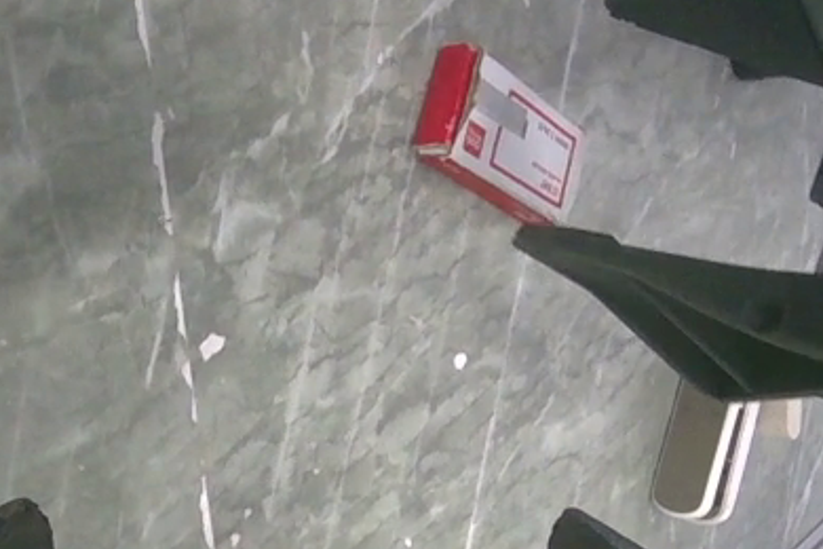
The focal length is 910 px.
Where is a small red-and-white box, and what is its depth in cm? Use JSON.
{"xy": [492, 138], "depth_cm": 30.3}
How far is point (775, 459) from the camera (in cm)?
57.3
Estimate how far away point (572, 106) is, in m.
0.35
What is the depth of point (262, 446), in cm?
27.7
